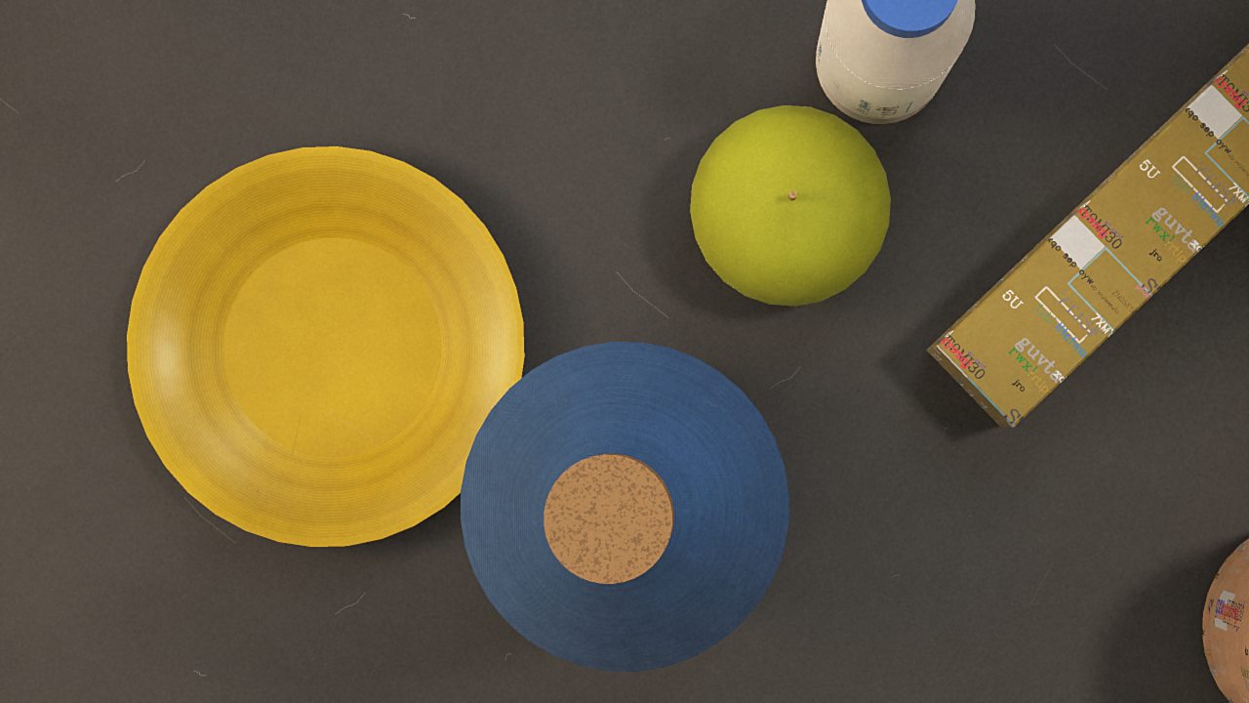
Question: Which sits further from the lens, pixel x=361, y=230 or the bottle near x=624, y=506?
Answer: pixel x=361, y=230

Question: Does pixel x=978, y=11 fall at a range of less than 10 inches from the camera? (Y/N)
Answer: N

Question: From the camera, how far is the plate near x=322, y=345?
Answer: 33.3 inches

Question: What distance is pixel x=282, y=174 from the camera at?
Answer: 32.9 inches

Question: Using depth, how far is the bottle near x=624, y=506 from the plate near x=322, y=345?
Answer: 13.2 inches

